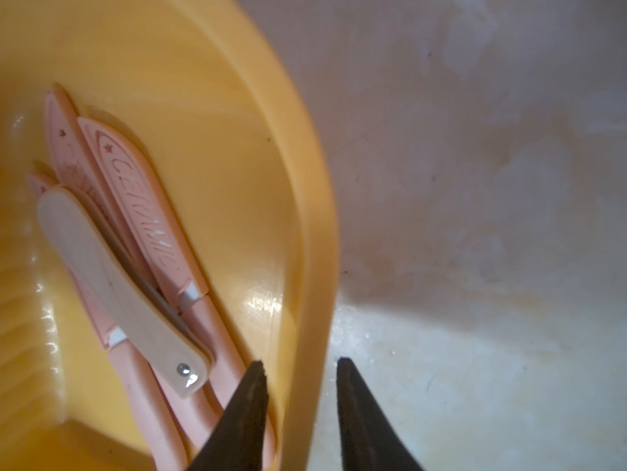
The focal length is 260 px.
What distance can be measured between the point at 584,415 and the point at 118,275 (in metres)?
0.208

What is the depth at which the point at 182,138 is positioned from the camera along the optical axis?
108 millimetres

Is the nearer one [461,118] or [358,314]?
[461,118]

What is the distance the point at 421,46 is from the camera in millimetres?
93

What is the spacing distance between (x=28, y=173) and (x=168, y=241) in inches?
3.06

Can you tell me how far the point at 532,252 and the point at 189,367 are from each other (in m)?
0.153

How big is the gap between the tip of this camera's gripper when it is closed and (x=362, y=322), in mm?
40

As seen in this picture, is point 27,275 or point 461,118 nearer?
point 461,118

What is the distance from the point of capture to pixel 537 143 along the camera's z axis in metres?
0.097

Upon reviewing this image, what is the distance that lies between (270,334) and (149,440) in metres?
0.095

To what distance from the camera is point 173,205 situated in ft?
0.380

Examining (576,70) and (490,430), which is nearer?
(576,70)

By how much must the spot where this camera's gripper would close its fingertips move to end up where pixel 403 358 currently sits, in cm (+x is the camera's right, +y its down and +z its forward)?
(4.7, 0.2, 2.9)

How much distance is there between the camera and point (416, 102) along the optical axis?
0.098 meters

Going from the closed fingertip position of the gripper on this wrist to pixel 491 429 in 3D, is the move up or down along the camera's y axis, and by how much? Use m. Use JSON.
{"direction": "down", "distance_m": 0.034}

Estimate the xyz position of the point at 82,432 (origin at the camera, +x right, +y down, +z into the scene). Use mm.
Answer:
(-150, 119, 161)

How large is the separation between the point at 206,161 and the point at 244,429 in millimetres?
92

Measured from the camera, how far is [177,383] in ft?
0.399

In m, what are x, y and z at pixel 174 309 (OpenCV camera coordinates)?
(-0.066, 0.033, 0.122)

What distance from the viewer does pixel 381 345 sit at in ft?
0.406

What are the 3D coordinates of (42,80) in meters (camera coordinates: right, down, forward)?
(-0.118, -0.063, 0.106)

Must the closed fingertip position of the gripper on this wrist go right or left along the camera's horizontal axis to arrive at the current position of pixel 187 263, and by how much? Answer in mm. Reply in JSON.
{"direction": "left", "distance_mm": 52}

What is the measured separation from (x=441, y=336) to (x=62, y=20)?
19.5 cm

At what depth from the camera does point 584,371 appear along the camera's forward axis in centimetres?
11.6

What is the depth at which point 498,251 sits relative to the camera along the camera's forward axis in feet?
0.355
